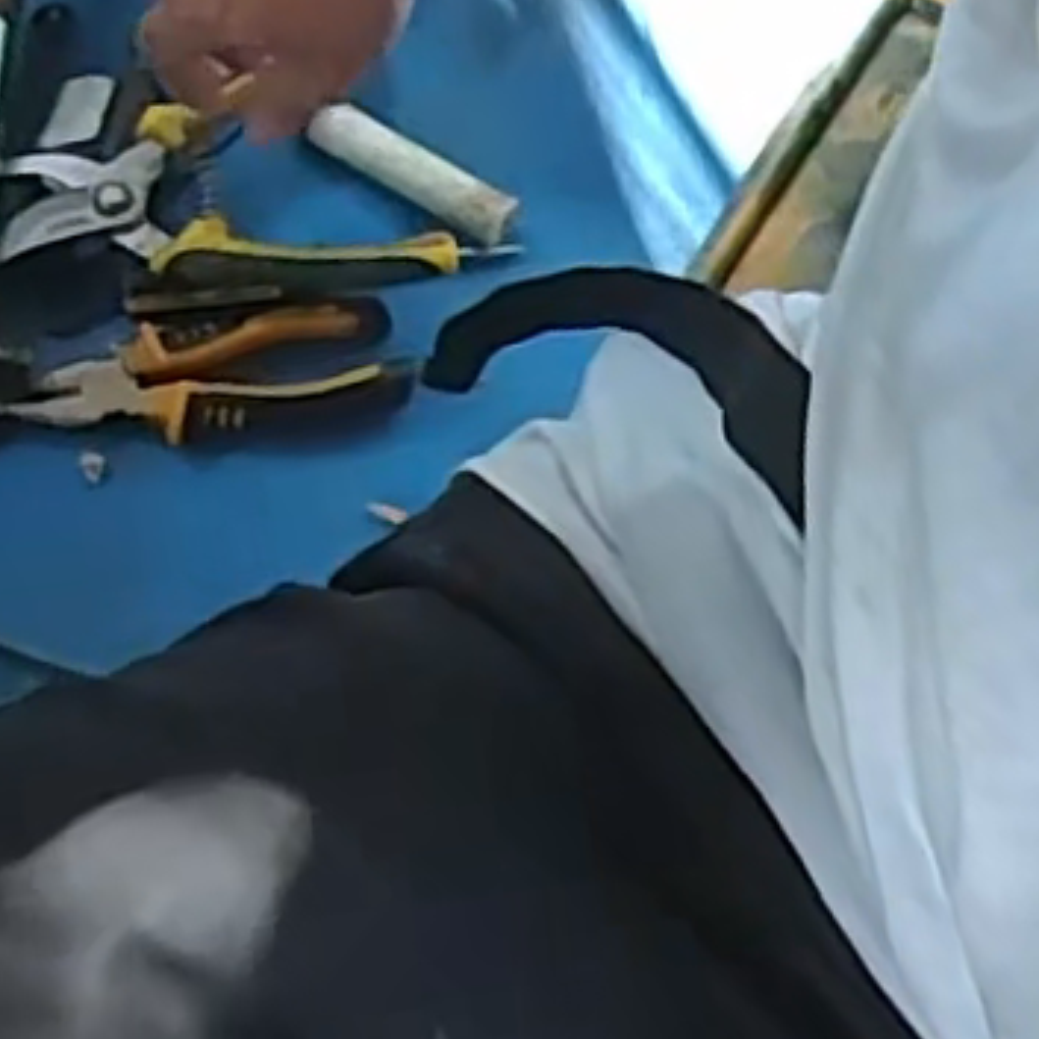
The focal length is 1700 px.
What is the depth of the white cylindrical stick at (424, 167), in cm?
72.8
